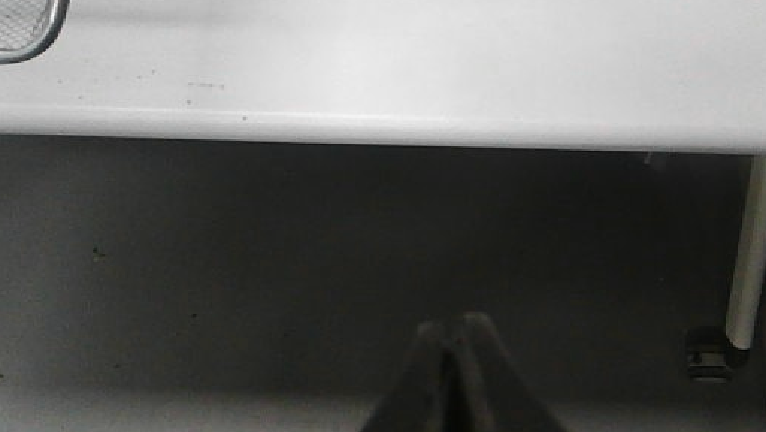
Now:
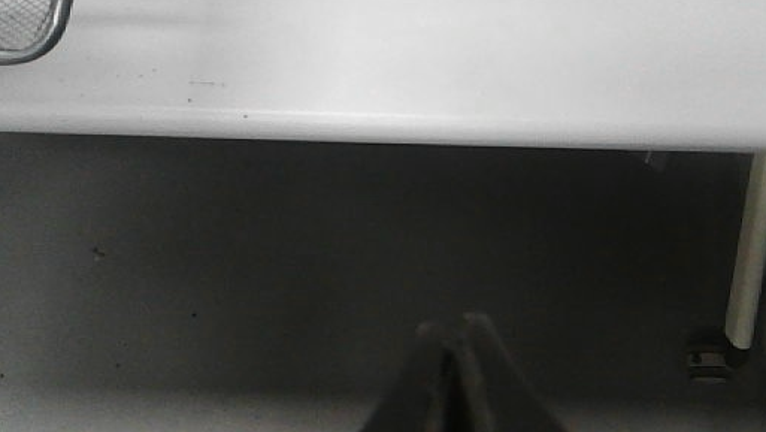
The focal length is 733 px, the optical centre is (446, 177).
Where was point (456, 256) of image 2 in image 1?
[455, 256]
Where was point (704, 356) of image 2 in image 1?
[704, 356]
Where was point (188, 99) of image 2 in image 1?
[187, 101]
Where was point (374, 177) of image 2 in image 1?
[373, 177]
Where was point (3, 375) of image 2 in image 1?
[2, 376]
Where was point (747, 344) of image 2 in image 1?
[747, 344]
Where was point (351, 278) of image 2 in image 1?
[351, 279]
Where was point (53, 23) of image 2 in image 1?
[49, 22]
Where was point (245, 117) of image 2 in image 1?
[244, 119]
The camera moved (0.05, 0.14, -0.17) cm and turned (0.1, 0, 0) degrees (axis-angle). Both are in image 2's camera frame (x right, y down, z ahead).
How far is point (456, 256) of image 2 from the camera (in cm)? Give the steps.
Same point in image 1: (455, 256)
Lens distortion: small
Without the rotation = (455, 256) rotated by (-0.1, 0, 0) degrees = (455, 257)
Parallax in x = 455 - 456 = -1 px, too small to triangulate
Estimated depth: about 116.4 cm
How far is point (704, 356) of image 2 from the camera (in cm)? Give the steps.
Same point in image 1: (704, 356)
Lens distortion: small
Without the rotation = (704, 356) rotated by (-0.1, 0, 0) degrees = (704, 357)
Parallax in y = 357 - 356 = 1 px, too small to triangulate
Estimated depth: about 108.6 cm
